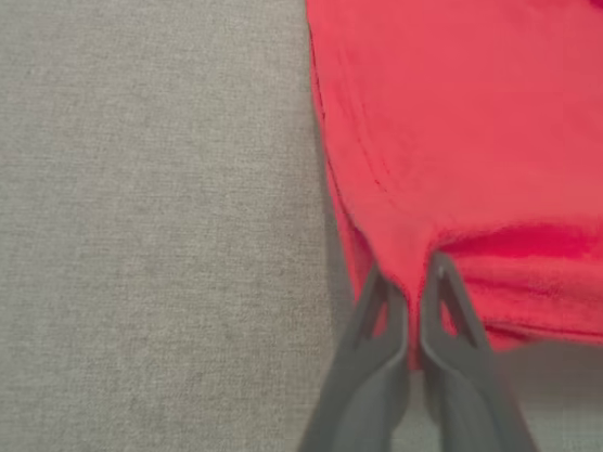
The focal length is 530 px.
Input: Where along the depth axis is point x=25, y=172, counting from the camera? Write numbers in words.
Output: two hundred fifty-six millimetres
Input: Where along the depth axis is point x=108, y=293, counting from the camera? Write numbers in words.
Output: two hundred twenty-seven millimetres
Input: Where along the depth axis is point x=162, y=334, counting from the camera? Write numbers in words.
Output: two hundred eighteen millimetres
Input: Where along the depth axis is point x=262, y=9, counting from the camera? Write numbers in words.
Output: three hundred eighteen millimetres
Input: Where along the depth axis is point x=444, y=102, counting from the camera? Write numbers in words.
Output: two hundred sixty-four millimetres
